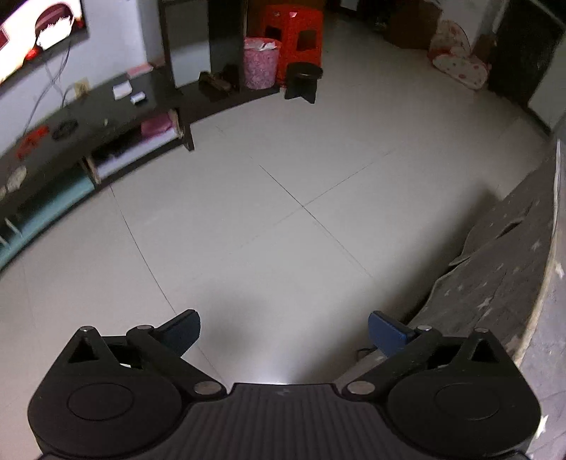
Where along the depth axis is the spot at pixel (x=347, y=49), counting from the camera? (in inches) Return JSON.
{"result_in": 77.4}
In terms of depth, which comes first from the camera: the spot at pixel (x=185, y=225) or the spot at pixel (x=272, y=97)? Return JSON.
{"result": "spot at pixel (x=185, y=225)"}
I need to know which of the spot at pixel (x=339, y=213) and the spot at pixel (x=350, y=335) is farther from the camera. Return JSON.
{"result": "spot at pixel (x=339, y=213)"}
